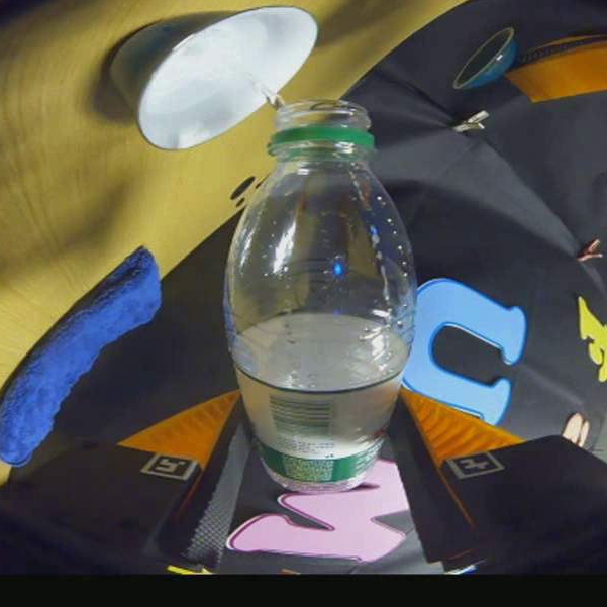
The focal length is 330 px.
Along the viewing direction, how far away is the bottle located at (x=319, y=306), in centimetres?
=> 9.3 centimetres
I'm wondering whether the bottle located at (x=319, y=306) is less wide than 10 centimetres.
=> yes
